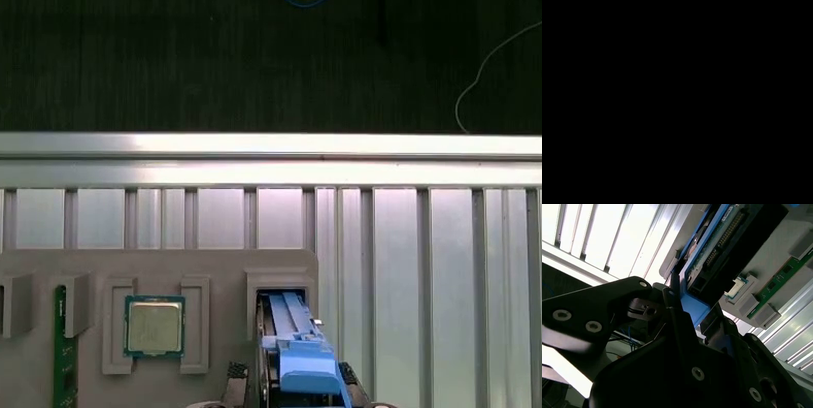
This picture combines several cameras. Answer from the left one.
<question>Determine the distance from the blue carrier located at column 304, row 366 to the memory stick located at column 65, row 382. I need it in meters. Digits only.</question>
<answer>0.183</answer>
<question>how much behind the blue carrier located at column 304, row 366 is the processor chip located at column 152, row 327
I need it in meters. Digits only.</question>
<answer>0.119</answer>
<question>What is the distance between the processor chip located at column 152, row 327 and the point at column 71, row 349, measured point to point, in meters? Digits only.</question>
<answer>0.053</answer>
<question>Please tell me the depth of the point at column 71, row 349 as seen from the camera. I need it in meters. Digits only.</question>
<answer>0.249</answer>
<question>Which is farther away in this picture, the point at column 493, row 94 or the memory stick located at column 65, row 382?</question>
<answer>point at column 493, row 94</answer>
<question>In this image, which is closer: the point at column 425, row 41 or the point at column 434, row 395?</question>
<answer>point at column 434, row 395</answer>
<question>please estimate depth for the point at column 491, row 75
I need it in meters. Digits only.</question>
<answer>1.149</answer>
